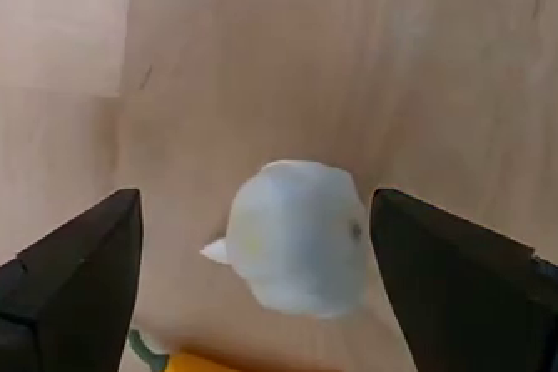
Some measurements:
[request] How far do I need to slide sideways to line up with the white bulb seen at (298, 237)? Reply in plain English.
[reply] Around 0.8 centimeters to the right.
